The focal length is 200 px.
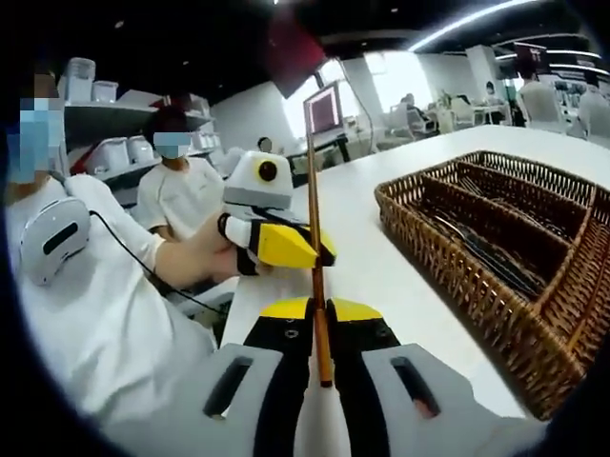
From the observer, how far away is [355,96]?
3.35 meters

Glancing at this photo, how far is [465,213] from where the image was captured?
0.622 feet

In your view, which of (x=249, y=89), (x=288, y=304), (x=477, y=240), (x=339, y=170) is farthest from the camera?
(x=249, y=89)

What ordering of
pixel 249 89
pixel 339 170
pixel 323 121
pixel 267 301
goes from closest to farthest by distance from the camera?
pixel 267 301 → pixel 339 170 → pixel 323 121 → pixel 249 89

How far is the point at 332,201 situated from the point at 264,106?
374.3 cm

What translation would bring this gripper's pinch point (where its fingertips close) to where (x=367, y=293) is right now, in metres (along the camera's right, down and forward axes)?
(0.037, 0.020, 0.050)

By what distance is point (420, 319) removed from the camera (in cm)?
12.9

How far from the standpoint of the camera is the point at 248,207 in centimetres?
20.4

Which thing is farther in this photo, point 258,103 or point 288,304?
point 258,103

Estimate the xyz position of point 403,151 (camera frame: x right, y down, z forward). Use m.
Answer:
(0.317, -0.228, 0.664)

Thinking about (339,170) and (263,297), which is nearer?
(263,297)

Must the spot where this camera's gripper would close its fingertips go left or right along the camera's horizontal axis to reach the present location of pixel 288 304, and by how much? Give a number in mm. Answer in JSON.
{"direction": "left", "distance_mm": 26}

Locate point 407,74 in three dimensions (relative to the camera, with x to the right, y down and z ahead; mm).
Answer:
(1883, -2899, 3132)

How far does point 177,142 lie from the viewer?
63.8 cm

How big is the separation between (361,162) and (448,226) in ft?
1.80

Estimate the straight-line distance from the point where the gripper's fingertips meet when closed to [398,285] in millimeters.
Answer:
81

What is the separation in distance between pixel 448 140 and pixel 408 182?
59.0 centimetres

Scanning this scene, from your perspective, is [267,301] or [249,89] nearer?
[267,301]

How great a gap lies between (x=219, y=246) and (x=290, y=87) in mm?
972

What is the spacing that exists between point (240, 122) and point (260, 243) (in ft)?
13.28

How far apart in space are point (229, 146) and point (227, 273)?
12.948 ft

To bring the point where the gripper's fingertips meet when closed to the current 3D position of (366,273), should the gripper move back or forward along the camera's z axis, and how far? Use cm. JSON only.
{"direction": "forward", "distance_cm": 7.6}

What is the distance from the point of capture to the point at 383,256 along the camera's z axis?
219 mm

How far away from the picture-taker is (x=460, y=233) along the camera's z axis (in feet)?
0.60

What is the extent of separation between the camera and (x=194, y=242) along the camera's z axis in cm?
26.4

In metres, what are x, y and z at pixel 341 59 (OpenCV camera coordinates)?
(0.498, -3.067, 3.111)

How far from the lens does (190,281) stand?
0.943 ft
